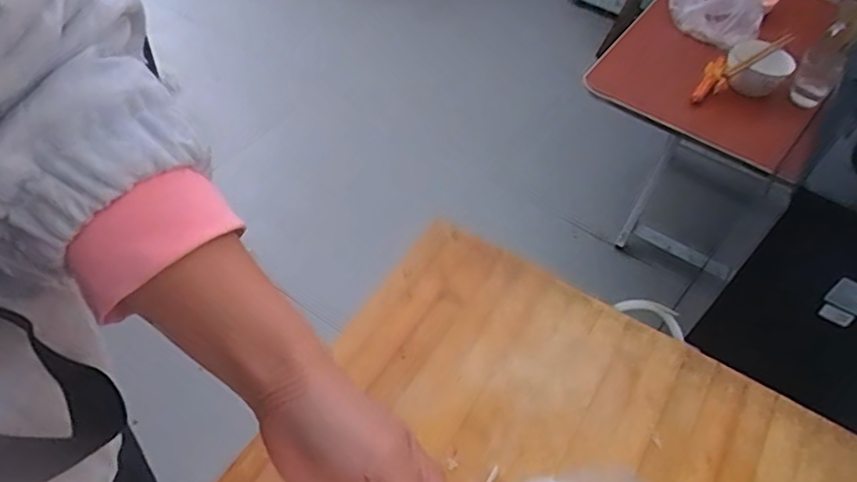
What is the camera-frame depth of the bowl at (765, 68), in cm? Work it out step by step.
Edges: (727, 67), (796, 67)
True span across the view: about 13.6 cm
Span in the image = 796 - 727 = 69 px
Focal length: about 620 px
Distance from the camera = focal length * true span / span in the image = 620 * 13.6 / 69 = 122.2 cm
